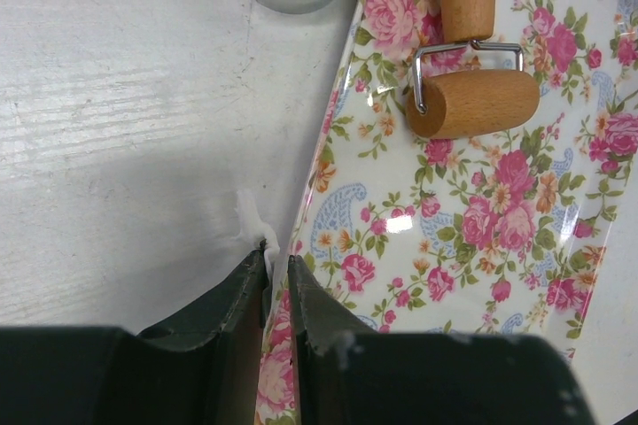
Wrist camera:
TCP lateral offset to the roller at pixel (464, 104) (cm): right 7.9
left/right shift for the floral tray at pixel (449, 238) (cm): right 9.2
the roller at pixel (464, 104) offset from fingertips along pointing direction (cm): 6.0
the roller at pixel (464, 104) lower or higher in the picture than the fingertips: higher
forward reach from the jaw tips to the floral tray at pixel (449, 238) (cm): 4.2
